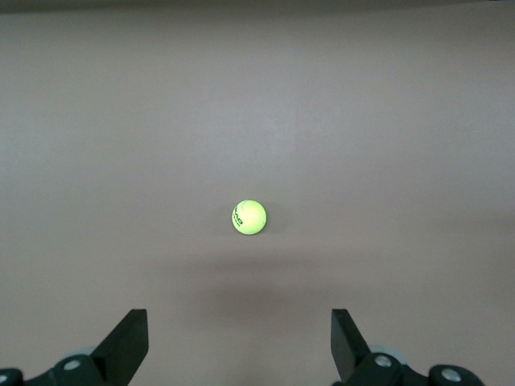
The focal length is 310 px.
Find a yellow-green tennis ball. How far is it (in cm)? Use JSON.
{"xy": [249, 215], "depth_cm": 58.4}
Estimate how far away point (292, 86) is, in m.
0.626
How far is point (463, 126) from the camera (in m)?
0.619
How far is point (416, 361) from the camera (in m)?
0.642
